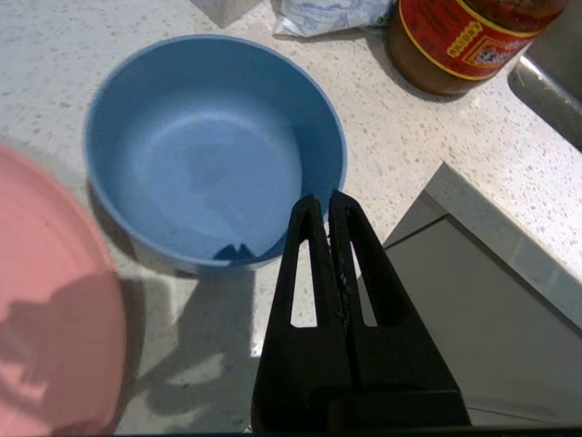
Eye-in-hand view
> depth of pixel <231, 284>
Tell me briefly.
About 0.207 metres.
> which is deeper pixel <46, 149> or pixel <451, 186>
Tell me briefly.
pixel <451, 186>
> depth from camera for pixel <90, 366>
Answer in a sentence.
I'd say 0.174 metres.
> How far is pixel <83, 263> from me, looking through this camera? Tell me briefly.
Depth: 0.189 metres.
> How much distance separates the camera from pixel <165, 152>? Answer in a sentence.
It's 0.208 metres away.
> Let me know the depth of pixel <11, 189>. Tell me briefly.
0.194 metres.
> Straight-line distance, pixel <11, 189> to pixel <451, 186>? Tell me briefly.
Estimated: 0.260 metres.
